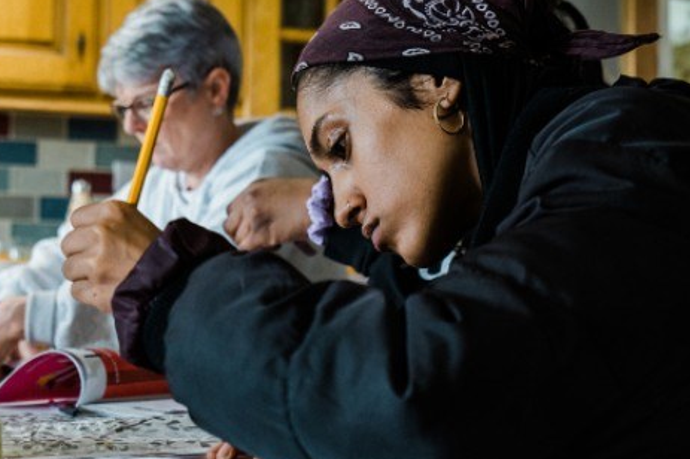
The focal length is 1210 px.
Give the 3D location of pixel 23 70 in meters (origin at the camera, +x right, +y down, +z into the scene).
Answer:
(-1.00, -0.49, 3.77)

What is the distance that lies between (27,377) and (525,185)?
0.76 meters

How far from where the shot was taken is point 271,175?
2016 millimetres

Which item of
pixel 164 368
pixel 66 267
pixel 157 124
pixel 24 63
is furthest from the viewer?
pixel 24 63

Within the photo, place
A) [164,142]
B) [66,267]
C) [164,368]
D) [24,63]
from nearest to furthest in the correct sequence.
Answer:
[164,368] → [66,267] → [164,142] → [24,63]

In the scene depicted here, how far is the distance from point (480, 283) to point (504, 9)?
33cm

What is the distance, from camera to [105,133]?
4.18 metres

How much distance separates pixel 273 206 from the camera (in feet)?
5.59

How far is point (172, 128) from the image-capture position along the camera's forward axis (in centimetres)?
216

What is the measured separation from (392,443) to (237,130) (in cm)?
172

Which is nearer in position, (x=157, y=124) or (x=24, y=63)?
(x=157, y=124)

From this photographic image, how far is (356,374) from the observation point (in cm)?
60

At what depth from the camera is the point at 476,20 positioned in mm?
879

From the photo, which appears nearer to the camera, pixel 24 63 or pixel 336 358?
pixel 336 358

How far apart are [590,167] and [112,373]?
77cm

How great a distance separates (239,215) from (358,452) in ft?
3.70

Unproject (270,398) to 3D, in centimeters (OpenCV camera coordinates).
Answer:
(-4, 9, 63)

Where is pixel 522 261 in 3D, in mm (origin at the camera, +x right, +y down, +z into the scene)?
(92, 17, 624)

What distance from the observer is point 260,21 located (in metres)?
3.97

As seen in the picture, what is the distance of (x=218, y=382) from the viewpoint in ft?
2.18

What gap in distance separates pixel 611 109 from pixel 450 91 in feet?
0.64

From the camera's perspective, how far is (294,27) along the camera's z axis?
4.04 metres

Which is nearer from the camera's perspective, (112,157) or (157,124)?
(157,124)
